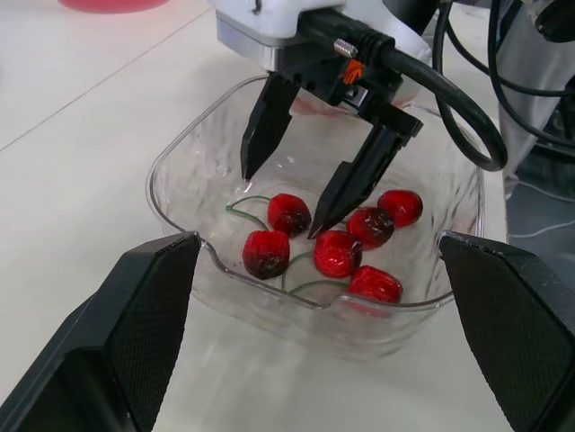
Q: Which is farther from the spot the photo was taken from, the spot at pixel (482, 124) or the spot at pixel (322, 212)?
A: The spot at pixel (322, 212)
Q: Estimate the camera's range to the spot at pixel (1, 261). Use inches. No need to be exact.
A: About 9 inches
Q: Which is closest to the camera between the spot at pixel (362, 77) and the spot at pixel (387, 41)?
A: The spot at pixel (387, 41)
